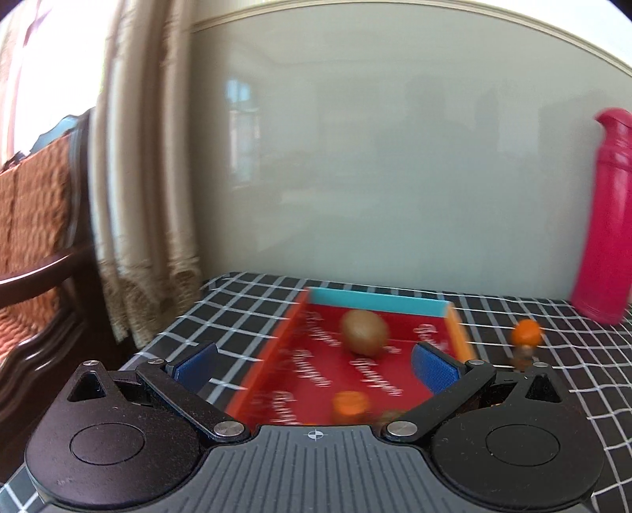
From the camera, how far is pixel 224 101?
49.2cm

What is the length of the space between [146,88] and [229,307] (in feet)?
1.43

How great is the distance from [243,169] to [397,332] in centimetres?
40.7

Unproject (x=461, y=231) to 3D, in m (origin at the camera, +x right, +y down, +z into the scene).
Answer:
(0.258, -0.073, 0.470)

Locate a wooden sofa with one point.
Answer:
(36, 237)

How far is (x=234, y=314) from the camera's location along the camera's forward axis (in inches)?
15.54

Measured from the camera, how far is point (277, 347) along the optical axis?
9.67 inches

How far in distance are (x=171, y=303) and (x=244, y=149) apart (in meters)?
0.34

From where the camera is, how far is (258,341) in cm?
33.8

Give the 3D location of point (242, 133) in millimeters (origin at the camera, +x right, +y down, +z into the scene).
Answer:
(-138, -266, 507)

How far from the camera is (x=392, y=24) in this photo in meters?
0.37

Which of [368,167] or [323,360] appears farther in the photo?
[368,167]

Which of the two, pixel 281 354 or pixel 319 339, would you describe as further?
pixel 319 339

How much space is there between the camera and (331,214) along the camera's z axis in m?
0.52

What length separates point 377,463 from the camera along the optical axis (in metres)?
0.05

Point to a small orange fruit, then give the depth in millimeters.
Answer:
[350,403], 215 millimeters

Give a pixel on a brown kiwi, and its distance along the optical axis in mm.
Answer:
[364, 332], 286 mm

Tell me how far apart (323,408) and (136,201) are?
463 millimetres

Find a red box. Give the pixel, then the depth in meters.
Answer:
(316, 379), 0.276 meters

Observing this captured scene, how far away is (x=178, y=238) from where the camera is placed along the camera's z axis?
52.2 cm

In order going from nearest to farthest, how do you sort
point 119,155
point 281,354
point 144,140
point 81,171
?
1. point 281,354
2. point 119,155
3. point 144,140
4. point 81,171
